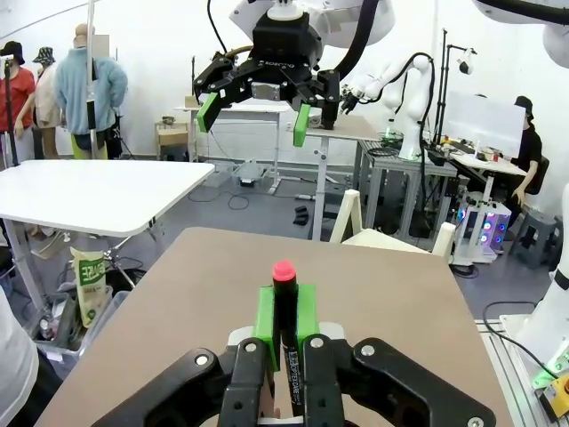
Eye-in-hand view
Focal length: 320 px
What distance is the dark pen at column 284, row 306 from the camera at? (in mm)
143 millimeters
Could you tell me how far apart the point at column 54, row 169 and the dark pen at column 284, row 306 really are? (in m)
1.460 meters
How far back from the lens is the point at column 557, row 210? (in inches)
106.0 inches
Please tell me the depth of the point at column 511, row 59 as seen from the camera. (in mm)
3050 millimeters
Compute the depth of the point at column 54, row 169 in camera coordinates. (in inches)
45.1 inches
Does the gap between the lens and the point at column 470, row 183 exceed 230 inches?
No
